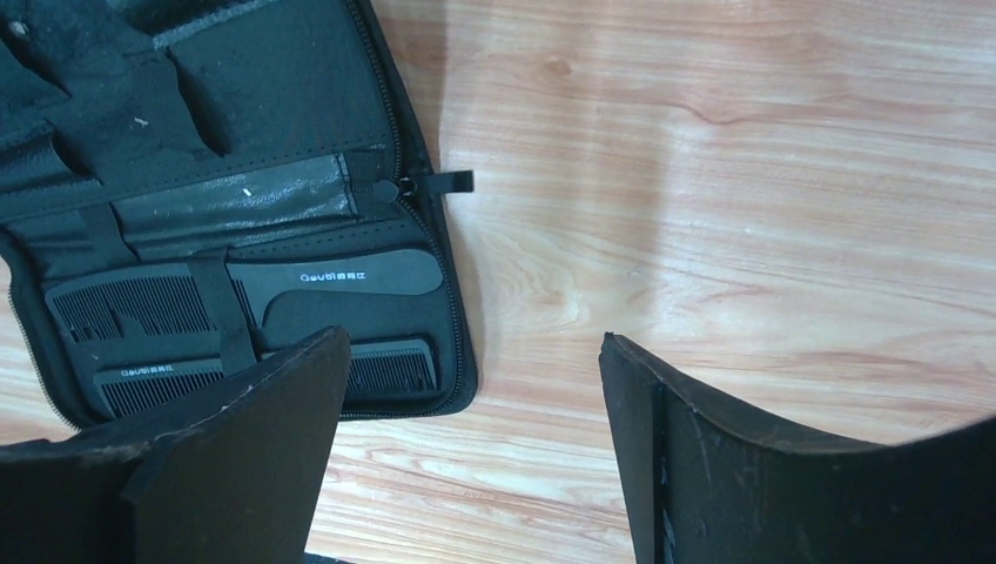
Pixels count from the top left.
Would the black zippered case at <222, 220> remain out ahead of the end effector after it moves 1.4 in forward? Yes.
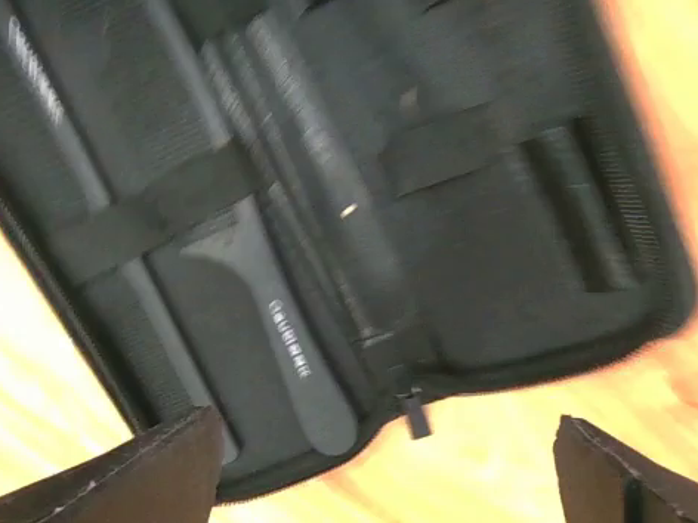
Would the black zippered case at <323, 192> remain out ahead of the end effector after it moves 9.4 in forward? No.
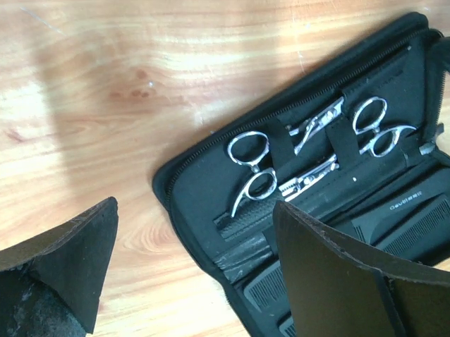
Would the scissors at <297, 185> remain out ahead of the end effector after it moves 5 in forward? No.
